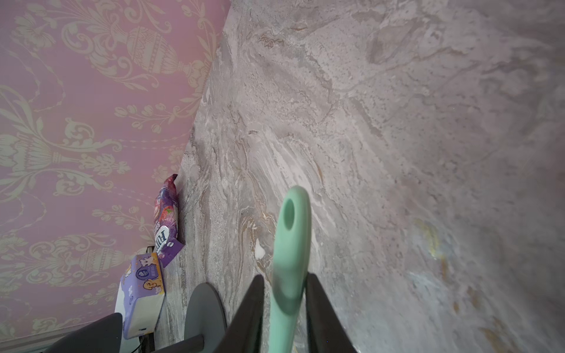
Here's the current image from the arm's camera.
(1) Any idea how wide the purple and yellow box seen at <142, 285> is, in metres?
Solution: 0.086 metres.
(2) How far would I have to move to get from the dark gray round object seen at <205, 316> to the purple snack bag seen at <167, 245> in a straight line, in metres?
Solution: 0.193 metres.
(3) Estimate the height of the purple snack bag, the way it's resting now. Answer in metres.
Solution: 0.040 metres.
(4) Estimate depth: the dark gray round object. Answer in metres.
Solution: 0.281 metres.
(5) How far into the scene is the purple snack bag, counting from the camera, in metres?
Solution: 0.415 metres.
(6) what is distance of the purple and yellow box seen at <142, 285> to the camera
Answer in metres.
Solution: 0.430 metres.
